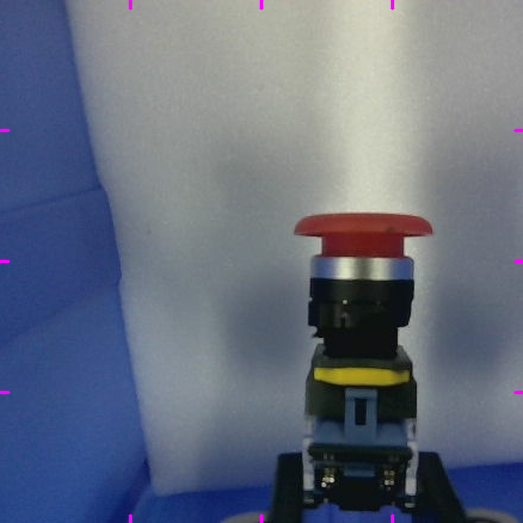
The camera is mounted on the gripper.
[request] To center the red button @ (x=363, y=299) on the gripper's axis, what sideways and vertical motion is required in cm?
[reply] right by 0.0 centimeters, up by 5.7 centimeters
